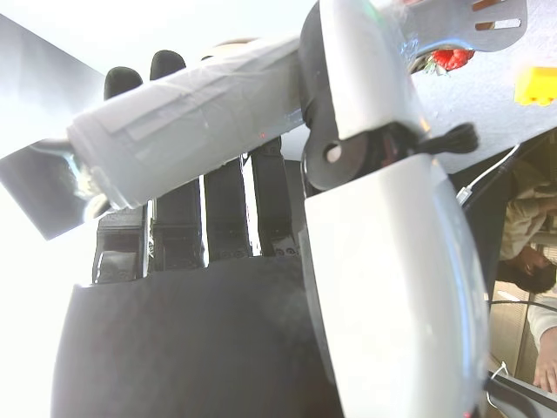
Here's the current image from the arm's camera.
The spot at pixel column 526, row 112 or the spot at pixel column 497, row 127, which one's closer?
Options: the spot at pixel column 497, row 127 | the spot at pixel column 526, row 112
the spot at pixel column 526, row 112
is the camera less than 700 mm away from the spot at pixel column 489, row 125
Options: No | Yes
Yes
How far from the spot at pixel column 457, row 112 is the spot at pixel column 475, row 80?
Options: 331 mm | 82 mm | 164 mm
82 mm
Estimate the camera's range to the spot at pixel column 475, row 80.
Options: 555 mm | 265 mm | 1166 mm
265 mm
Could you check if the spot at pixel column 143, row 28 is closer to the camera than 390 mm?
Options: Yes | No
Yes
